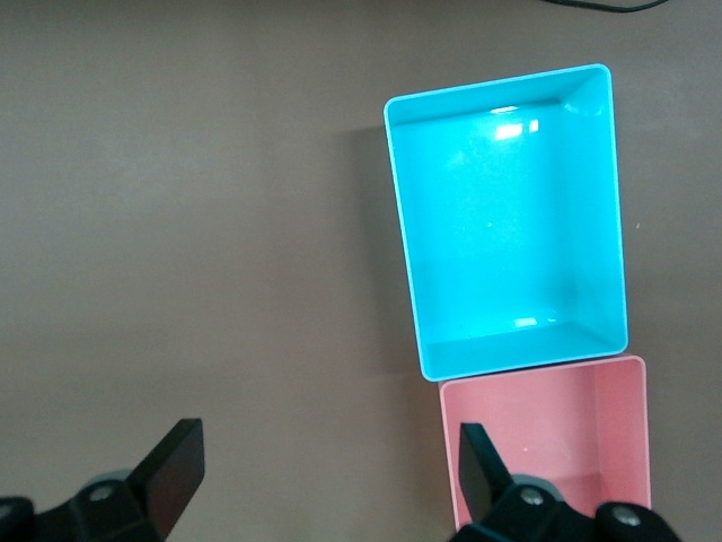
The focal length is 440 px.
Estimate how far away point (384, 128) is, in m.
0.56
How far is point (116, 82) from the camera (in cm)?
55.4
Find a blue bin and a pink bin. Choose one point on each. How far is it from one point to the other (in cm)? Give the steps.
Blue bin: at (504, 164), depth ≈ 56.4 cm
Pink bin: at (565, 424), depth ≈ 60.7 cm
Gap across the image ≈ 36.6 cm
Depth gap = 60.7 - 56.4 = 4.3 cm
Straight-line distance = √(gap across the image² + depth gap²) = √(36.6² + 4.3²) = 36.9 cm
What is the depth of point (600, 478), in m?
0.62
